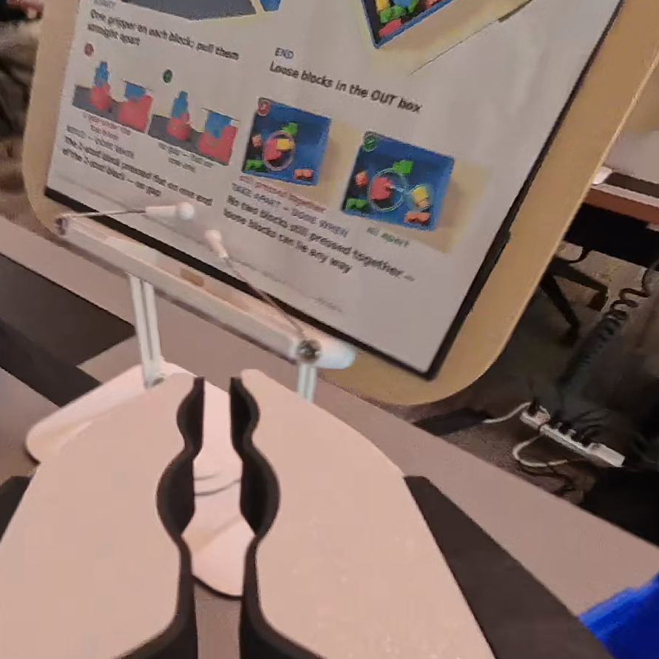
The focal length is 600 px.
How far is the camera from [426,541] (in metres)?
0.084

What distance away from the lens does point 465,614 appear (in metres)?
0.073

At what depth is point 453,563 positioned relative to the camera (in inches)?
3.17

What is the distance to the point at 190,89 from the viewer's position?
0.343 m

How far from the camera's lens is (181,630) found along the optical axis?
0.064 m

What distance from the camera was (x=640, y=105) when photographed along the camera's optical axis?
1.508m

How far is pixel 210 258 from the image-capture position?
34.1 cm

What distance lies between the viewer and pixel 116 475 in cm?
8.8

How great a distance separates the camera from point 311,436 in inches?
4.10

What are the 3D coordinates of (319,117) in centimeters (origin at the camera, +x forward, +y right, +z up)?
(31.2, -0.9, 9.9)

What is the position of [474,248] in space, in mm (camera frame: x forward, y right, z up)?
(283, 59, 32)
